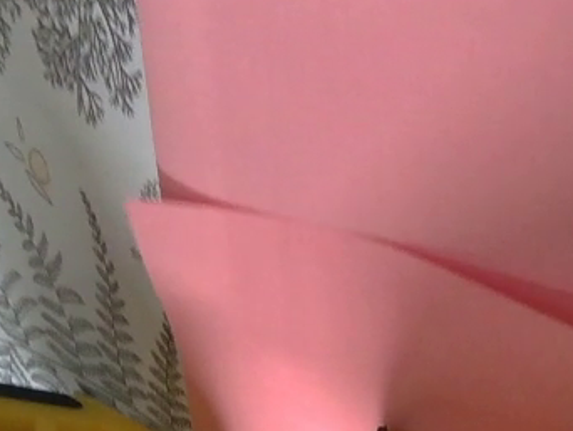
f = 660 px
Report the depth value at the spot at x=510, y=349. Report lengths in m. 0.073
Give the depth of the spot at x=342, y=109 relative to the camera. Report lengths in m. 0.081
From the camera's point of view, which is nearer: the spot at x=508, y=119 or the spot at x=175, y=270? spot at x=508, y=119
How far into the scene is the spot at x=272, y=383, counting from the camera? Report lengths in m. 0.107
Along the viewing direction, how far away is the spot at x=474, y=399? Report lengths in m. 0.079
